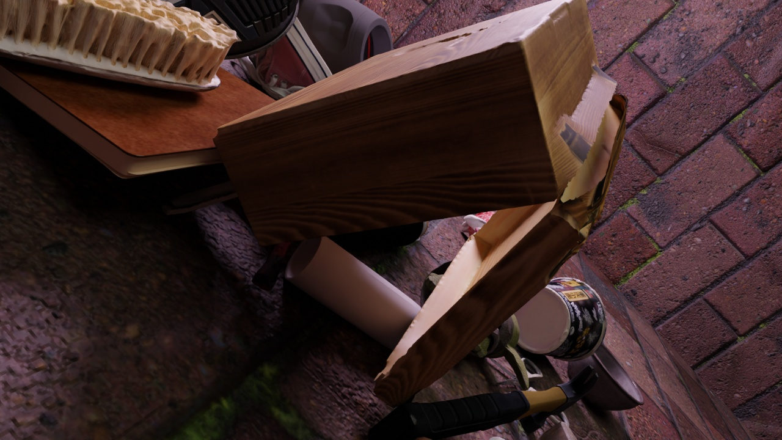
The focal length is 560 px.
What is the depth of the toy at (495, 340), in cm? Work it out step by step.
Edge pixels: (422, 284), (527, 373)
Physical span: about 16.7 cm
Span in pixels = sqrt((527 - 422)^2 + (373 - 284)^2) = 138 px
Depth = focal length * physical span / span in pixels = 560 * 16.7 / 138 = 67.8 cm
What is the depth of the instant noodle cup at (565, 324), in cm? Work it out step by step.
Edge pixels: (515, 316), (605, 316)
Physical span: about 14.4 cm
Span in pixels = 605 - 515 = 90 px
Depth = focal length * physical span / span in pixels = 560 * 14.4 / 90 = 89.6 cm
